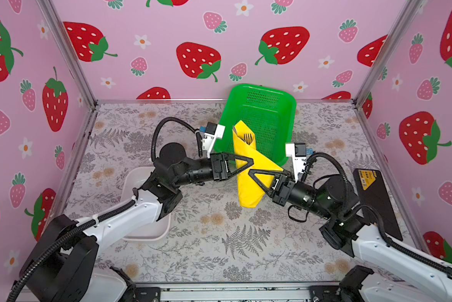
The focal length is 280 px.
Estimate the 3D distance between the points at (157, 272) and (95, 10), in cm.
86.3
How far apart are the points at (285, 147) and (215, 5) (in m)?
0.57
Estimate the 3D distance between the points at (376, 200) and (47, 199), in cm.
111.1
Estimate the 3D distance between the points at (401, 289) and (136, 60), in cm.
106.5
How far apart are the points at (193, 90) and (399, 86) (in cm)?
79.3
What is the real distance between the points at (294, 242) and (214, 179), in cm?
40.7
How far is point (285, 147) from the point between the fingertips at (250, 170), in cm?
10.2
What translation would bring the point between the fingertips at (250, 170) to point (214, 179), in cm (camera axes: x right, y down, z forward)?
-8.9, 1.1, -5.1
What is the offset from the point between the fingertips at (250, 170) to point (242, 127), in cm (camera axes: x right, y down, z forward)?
-1.7, -10.5, 2.6
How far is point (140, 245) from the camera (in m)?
0.85
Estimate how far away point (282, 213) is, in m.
0.92
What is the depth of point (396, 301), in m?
0.56
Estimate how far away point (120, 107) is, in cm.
122.5
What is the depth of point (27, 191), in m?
0.83
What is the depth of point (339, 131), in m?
1.14
